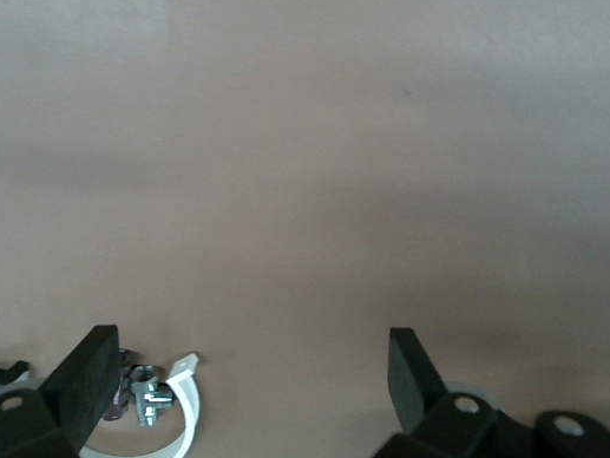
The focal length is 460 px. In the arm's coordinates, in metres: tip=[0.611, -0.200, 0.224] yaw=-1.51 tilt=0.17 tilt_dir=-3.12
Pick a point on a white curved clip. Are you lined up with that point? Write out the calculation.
White curved clip: pixel (179, 380)
Where the gripper would land: (271, 184)
Gap right in the image ≈ -0.090 m
Gap up in the image ≈ -0.185 m
Image right, in the arm's axes = (cos(yaw), sin(yaw)) = (cos(-1.51), sin(-1.51)) = (0.061, -0.998)
Image up, in the arm's axes = (-sin(yaw), cos(yaw)) = (0.998, 0.061)
Move = gap right × image right + gap up × image up = -0.090 × (0.061, -0.998) + (-0.185) × (0.998, 0.061) = (-0.190, 0.079) m
Target = tip + move = (0.611, -0.200) + (-0.190, 0.079) = (0.421, -0.121) m
Length of the move = √((-0.190)² + 0.079²) = 0.206 m
Lined up (within 0.02 m)? 0.206 ≥ 0.02, so no
